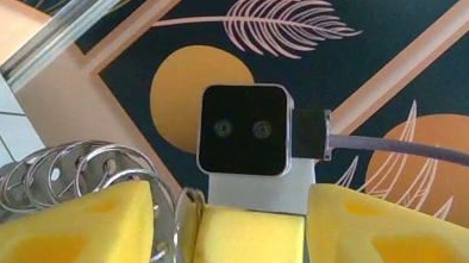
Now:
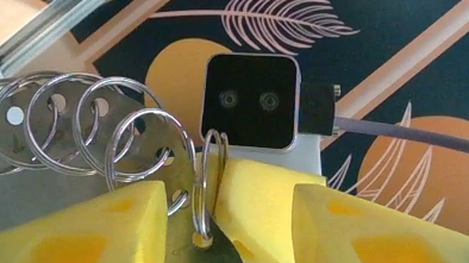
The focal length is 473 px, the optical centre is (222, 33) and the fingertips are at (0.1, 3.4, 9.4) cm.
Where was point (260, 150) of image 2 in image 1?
[252, 179]
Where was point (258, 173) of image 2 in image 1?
[236, 220]
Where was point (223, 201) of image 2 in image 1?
[200, 252]
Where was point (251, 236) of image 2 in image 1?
out of view
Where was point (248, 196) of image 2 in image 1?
[225, 244]
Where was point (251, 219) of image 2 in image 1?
out of view
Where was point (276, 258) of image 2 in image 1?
out of view
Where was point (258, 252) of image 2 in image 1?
out of view
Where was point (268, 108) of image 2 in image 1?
[261, 137]
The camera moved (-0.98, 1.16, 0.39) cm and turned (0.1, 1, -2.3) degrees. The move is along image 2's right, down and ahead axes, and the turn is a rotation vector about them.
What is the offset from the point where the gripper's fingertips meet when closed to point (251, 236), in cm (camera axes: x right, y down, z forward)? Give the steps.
Same point in image 1: out of view, so can't triangulate
Estimated depth ≈ 10.7 cm
Right of the camera = (x − centre x) × depth ÷ focal length = (251 − 222) × 10.7 ÷ 473 = 0.7 cm
Down from the camera = (y − centre y) × depth ÷ focal length = (236 − 33) × 10.7 ÷ 473 = 4.6 cm
Offset = (right, down, depth) − fingertips = (0.7, 4.6, 10.7) − (0.1, 3.4, 9.4) = (0.6, 1.2, 1.3) cm
Between the fingers? maybe
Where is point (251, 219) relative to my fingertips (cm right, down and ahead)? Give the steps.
Same point in image 1: out of view, so can't triangulate
Estimated depth ≈ 10.8 cm
Right of the camera = (x − centre x) × depth ÷ focal length = (251 − 222) × 10.8 ÷ 473 = 0.7 cm
Down from the camera = (y − centre y) × depth ÷ focal length = (219 − 33) × 10.8 ÷ 473 = 4.2 cm
Offset = (right, down, depth) − fingertips = (0.7, 4.2, 10.8) − (0.1, 3.4, 9.4) = (0.6, 0.8, 1.4) cm
Between the fingers? maybe
